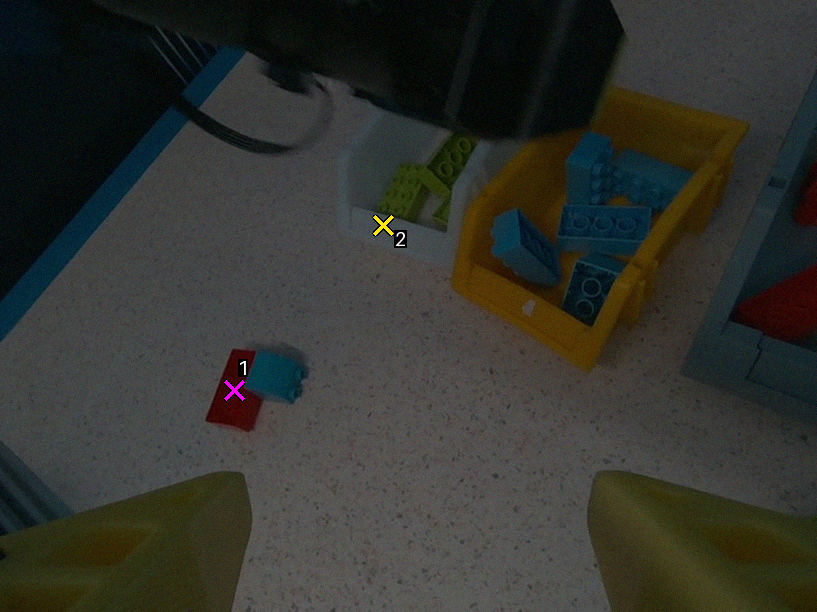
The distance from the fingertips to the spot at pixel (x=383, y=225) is 0.334 metres.
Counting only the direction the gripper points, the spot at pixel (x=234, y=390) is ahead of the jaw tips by 0.262 metres.
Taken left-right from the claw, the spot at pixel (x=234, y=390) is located 0.144 metres left.
